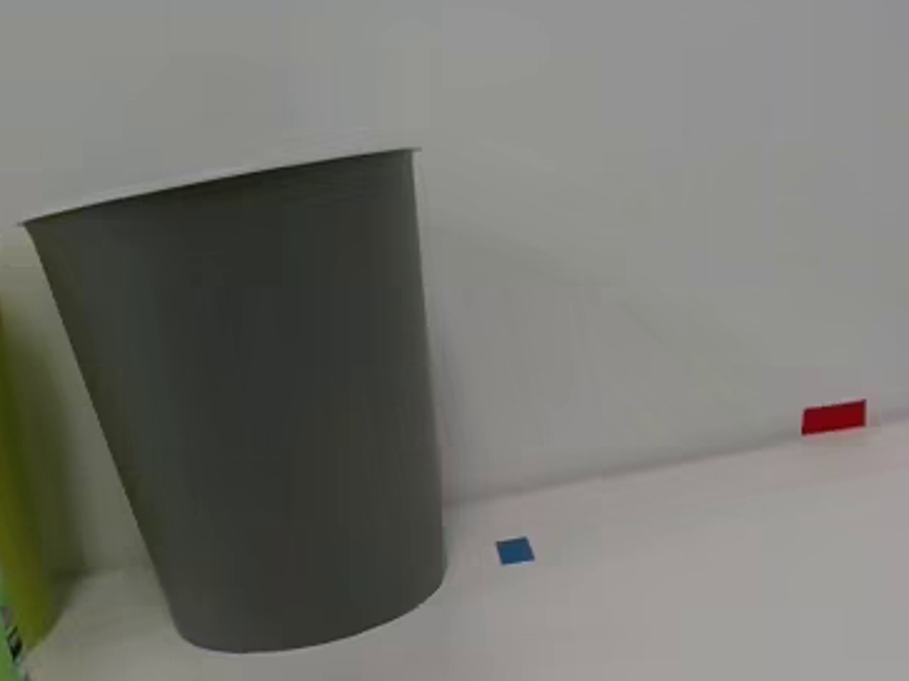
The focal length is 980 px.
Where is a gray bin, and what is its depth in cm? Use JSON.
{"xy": [265, 392], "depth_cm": 44.9}
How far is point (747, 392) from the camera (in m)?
0.67
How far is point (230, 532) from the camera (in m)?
0.47
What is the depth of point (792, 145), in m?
0.62
